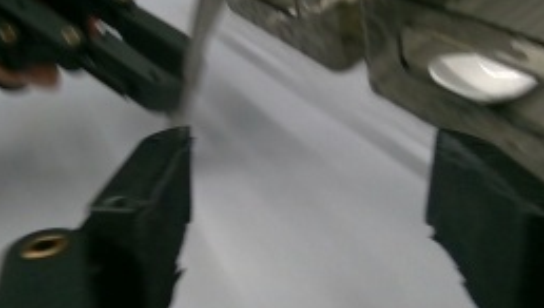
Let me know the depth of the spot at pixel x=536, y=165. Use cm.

20.4

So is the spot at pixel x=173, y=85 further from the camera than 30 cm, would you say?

No.

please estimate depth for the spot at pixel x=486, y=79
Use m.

0.241

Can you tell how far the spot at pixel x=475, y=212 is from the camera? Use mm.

85

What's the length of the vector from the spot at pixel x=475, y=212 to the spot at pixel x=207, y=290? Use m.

0.161

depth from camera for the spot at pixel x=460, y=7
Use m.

0.308

